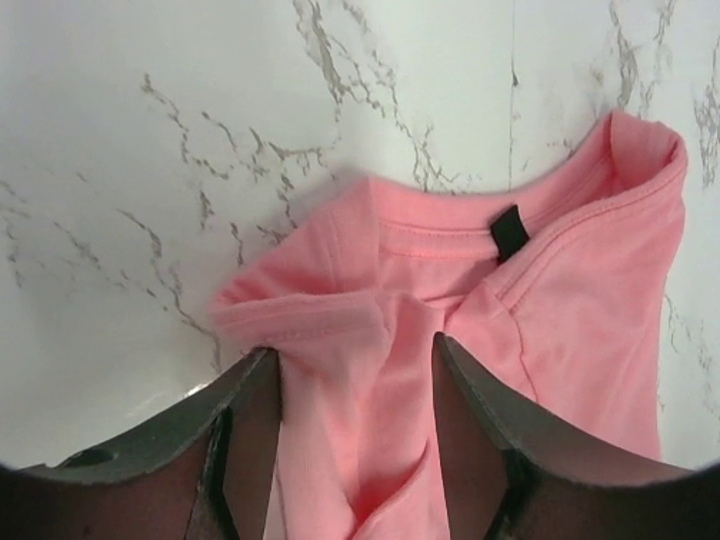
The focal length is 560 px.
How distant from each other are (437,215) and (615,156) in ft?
0.304

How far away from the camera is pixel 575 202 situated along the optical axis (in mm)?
228

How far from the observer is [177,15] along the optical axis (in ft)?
0.456

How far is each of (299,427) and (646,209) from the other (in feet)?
0.509

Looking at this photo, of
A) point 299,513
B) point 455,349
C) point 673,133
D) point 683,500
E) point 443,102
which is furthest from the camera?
point 673,133

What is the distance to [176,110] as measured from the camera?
0.468 feet

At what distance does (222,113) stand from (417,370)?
91 millimetres

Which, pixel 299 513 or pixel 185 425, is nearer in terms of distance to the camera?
pixel 185 425

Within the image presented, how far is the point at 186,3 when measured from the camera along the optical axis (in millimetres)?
140

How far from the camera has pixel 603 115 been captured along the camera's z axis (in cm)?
23.7

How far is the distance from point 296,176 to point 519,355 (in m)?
0.110

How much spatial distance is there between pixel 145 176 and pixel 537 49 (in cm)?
15.0

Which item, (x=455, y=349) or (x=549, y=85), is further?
(x=549, y=85)

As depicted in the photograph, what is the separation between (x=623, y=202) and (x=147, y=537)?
203 millimetres

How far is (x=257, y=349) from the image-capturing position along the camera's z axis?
0.125m

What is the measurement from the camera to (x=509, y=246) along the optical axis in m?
0.209

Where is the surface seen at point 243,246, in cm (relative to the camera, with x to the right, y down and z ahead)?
(-3.3, -0.7, 15.9)

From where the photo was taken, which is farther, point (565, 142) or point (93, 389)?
point (565, 142)

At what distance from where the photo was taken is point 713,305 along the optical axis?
0.320 meters

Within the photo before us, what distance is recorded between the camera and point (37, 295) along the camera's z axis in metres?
0.132

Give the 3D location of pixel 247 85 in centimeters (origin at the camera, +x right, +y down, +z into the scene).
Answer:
(-3.0, -5.0, 15.2)

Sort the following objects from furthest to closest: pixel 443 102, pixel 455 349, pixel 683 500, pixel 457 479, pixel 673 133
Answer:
pixel 673 133 > pixel 443 102 > pixel 455 349 > pixel 457 479 > pixel 683 500

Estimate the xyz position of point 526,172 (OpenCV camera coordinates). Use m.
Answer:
(0.064, -0.038, 0.217)
